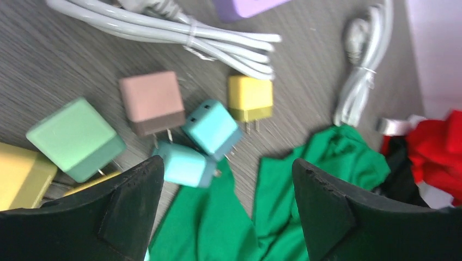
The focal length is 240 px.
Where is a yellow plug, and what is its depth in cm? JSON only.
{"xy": [249, 89], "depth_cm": 22.4}
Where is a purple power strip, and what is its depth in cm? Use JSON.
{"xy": [235, 10], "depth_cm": 19.6}
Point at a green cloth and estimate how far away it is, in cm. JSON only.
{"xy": [207, 230], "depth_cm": 25.4}
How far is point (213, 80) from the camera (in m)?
0.229
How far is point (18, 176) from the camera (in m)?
0.139
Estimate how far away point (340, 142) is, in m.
0.342
